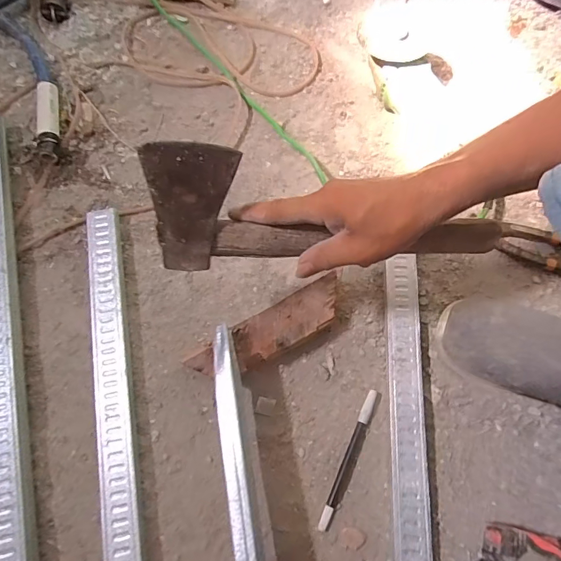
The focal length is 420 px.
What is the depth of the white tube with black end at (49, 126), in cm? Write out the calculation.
Edge pixels: (47, 81), (47, 158)
Actual size across the line of sight ≈ 10.3 cm
Size in pixels = 158 - 81 = 77 px
Depth = focal length × actual size / size in pixels = 420 × 10.3 / 77 = 56.2 cm
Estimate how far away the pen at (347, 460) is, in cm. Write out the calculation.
Edge pixels: (375, 390), (320, 532)
Actual size across the line of sight ≈ 15.8 cm
Size in pixels = √((375 - 320)² + (532 - 390)²) = 152 px
Depth = focal length × actual size / size in pixels = 420 × 15.8 / 152 = 43.7 cm
